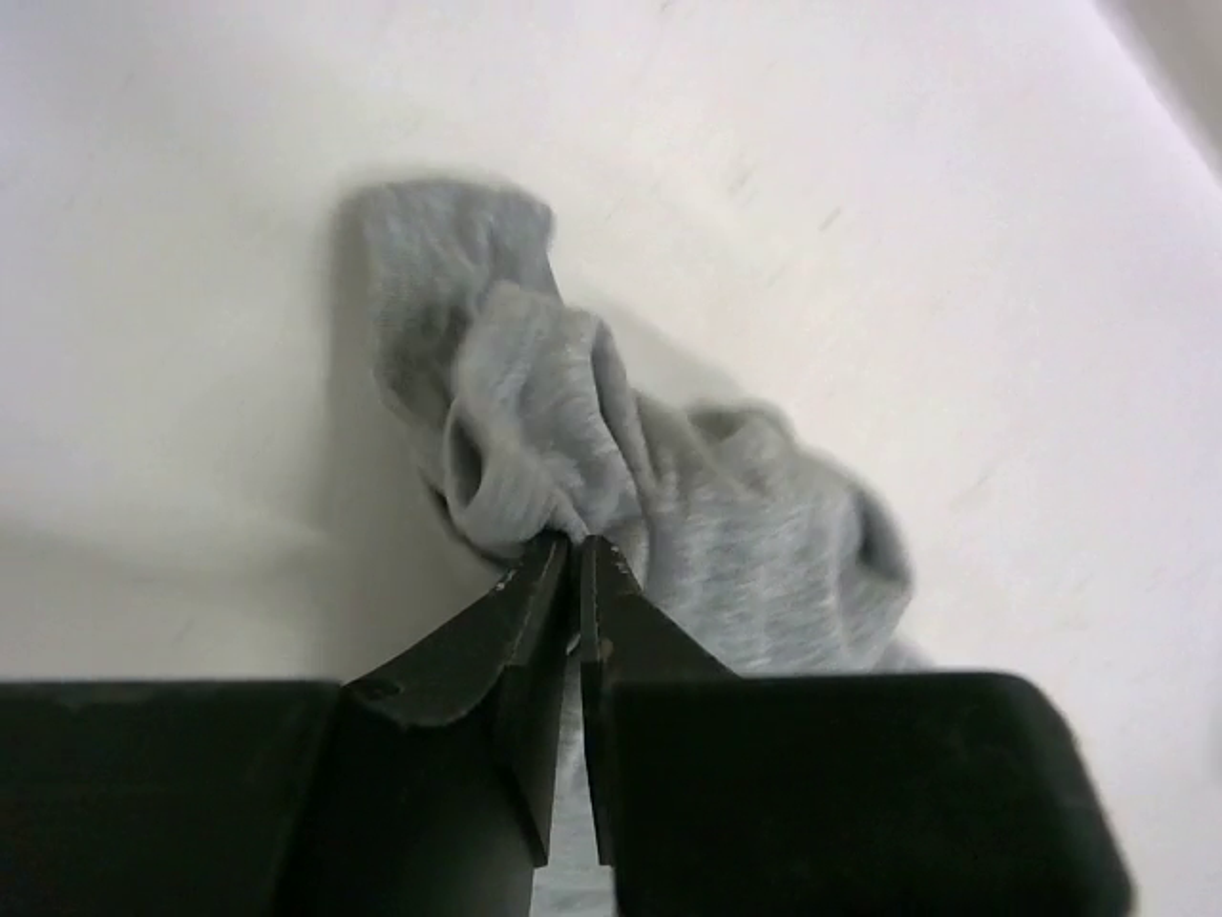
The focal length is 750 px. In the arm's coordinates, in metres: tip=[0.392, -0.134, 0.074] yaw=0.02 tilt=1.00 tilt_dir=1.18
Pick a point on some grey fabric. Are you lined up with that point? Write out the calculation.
Grey fabric: pixel (556, 430)
Spot straight below the gripper: (465, 532)
Offset right in the image ≈ 0.001 m
Offset up in the image ≈ 0.025 m
Image right, in the arm's axes = (cos(yaw), sin(yaw)) = (cos(0.02), sin(0.02)) = (1.000, 0.020)
Image up, in the arm's axes = (-sin(yaw), cos(yaw)) = (-0.020, 1.000)
Move = offset right * image right + offset up * image up = 0.001 * (1.000, 0.020) + 0.025 * (-0.020, 1.000) = (0.001, 0.025) m
Target = tip + move = (0.392, -0.134) + (0.001, 0.025) = (0.393, -0.109) m
Distance to move = sqrt(0.001^2 + 0.025^2) = 0.025 m
Lined up (within 0.02 m)? 0.025 >= 0.02, so no
